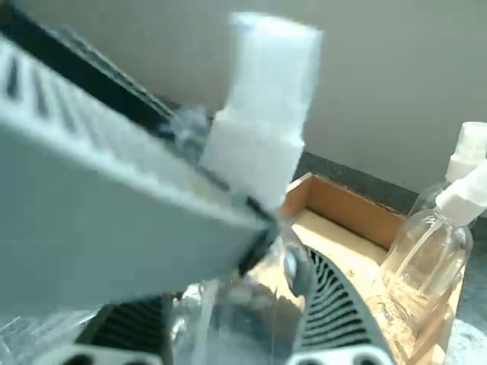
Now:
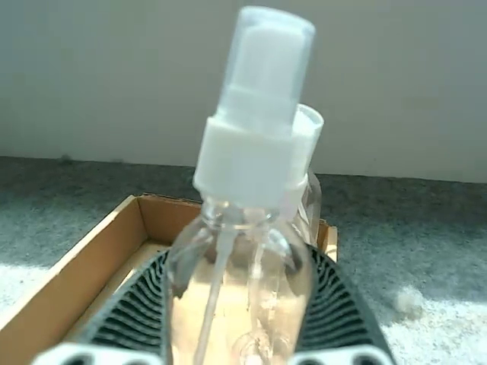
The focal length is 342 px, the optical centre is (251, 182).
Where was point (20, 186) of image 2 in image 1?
hidden
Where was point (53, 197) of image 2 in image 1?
hidden
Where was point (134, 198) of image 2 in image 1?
[311, 174]
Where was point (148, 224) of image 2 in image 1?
[311, 196]
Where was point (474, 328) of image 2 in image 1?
out of view
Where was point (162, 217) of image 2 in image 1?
[325, 195]
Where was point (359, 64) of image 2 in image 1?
out of view
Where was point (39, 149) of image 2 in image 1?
hidden
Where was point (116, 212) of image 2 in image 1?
[300, 180]
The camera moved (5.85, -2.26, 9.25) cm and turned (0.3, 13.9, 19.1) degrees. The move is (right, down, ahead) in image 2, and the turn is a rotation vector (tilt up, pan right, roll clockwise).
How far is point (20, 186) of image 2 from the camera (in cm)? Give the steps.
Same point in image 1: hidden, so can't triangulate
Estimated depth ≈ 34.9 cm
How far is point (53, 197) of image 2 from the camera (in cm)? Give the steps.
Same point in image 1: hidden, so can't triangulate
Estimated depth ≈ 33.3 cm
